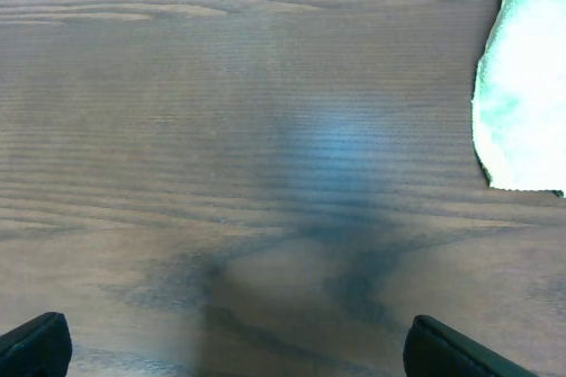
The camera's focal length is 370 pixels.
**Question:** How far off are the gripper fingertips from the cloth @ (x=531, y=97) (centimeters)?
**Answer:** approx. 23.8 cm

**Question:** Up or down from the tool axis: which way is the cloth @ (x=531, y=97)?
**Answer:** up

